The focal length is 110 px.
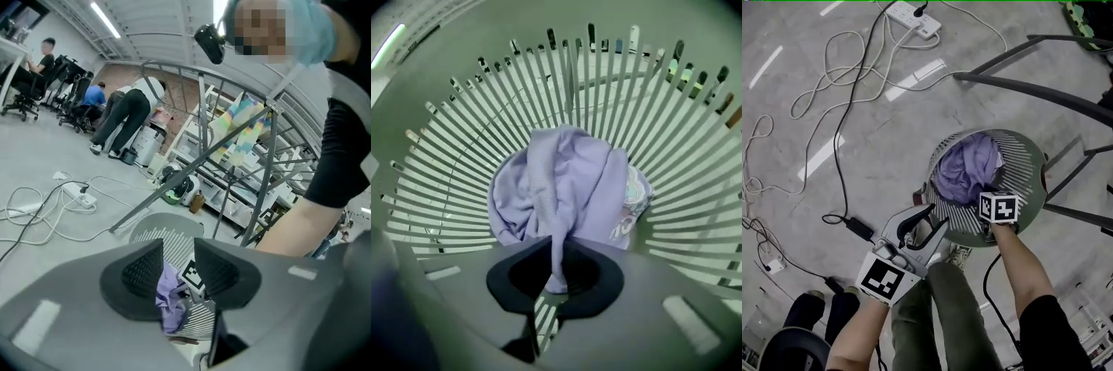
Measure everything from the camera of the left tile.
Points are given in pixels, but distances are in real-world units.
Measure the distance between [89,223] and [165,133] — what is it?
2117mm

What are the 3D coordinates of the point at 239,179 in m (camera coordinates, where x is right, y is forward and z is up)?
(0.218, 0.419, 0.025)

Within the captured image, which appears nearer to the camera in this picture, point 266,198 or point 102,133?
point 102,133

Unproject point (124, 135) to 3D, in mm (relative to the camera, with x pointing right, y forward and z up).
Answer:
(-868, 1350, 724)

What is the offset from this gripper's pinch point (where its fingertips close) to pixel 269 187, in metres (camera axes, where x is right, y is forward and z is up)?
(0.335, 0.274, 0.046)

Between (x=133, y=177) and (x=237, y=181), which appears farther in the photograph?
(x=133, y=177)

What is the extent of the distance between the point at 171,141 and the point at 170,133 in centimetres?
19.0

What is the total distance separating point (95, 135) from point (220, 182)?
6.624ft

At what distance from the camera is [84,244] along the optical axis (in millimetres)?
305

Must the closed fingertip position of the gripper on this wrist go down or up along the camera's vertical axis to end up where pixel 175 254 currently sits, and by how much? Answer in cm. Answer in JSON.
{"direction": "down", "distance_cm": 21.6}

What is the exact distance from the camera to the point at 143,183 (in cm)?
130.4

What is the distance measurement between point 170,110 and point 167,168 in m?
1.703

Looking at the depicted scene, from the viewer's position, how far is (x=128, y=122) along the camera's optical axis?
1302 mm

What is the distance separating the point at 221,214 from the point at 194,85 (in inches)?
116.20

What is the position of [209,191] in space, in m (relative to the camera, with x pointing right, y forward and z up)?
(0.365, 1.628, -0.082)

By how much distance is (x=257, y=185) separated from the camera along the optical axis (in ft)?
5.222

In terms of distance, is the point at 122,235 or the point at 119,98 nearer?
the point at 122,235

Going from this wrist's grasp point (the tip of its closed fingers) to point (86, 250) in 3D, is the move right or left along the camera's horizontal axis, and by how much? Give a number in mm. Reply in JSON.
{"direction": "left", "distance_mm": 378}

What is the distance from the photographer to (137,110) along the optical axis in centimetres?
124.4

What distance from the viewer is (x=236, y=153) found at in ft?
1.378

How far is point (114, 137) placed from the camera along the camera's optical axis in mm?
1545

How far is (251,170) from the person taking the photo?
1.624m

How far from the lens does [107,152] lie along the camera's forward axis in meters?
1.529

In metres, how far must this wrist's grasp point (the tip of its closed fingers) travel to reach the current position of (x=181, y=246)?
0.339

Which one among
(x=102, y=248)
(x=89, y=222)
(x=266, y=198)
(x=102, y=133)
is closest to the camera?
(x=102, y=248)

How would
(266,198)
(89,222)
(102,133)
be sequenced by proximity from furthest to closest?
1. (266,198)
2. (102,133)
3. (89,222)

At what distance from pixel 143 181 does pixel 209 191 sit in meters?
0.971
